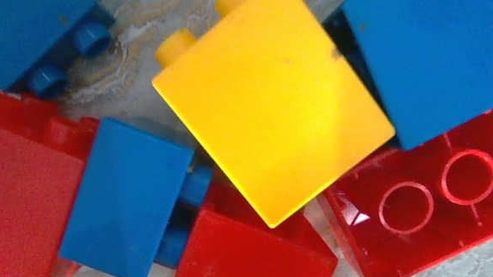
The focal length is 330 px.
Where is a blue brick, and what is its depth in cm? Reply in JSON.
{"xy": [414, 32], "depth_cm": 6.2}
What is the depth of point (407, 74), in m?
0.064
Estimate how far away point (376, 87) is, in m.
0.065
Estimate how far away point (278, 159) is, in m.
0.066
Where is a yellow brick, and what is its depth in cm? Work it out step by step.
Position in the image: (263, 89)
Edge pixels: (215, 26), (334, 180)
Apparent size = sqrt((334 - 215)^2 + (180 - 26)^2) = 195 px
Physical size ≈ 3.7 cm
Distance = focal length * physical size / apparent size = 330 * 3.7 / 195 = 6.3 cm
